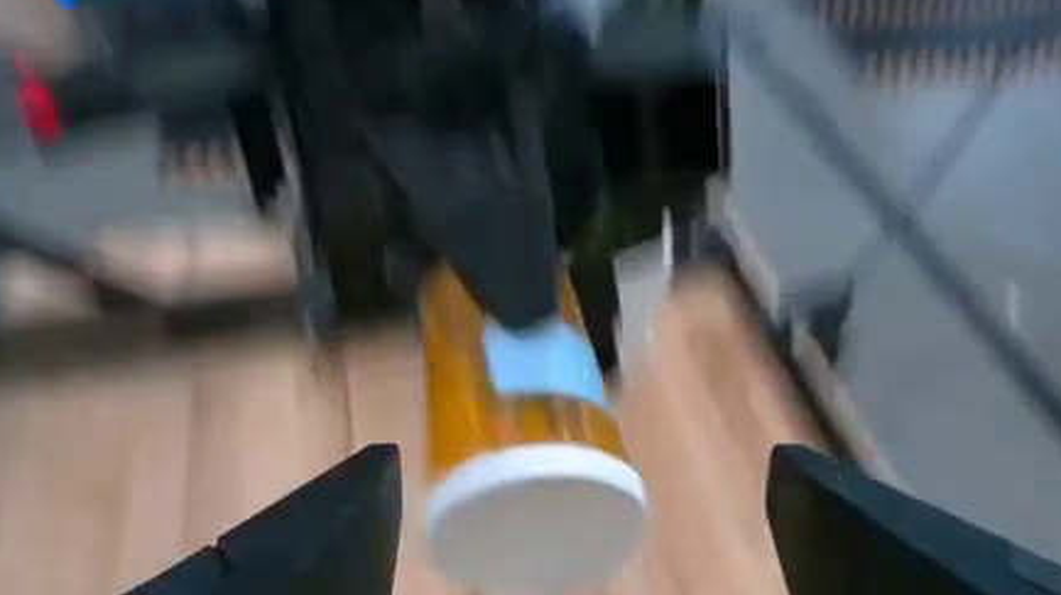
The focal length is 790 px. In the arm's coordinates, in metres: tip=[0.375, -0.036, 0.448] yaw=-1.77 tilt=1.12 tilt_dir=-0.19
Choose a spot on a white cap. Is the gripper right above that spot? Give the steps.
White cap: pixel (530, 515)
Where the gripper would land: below the picture
Error right in the picture ≈ -0.009 m
Error up in the picture ≈ 0.018 m
Picture right, in the arm's axes = (cos(yaw), sin(yaw)) = (cos(-1.77), sin(-1.77)) = (-0.198, -0.980)
Picture up, in the arm's axes = (-sin(yaw), cos(yaw)) = (0.980, -0.198)
Move = error right × picture right + error up × picture up = -0.009 × (-0.198, -0.980) + 0.018 × (0.980, -0.198) = (0.019, 0.005) m
Target = tip + move = (0.375, -0.036) + (0.019, 0.005) = (0.394, -0.031) m
Distance to move = √(0.019² + 0.005²) = 0.01965 m
Lined up (within 0.02 m)? 0.01965 < 0.02, so yes
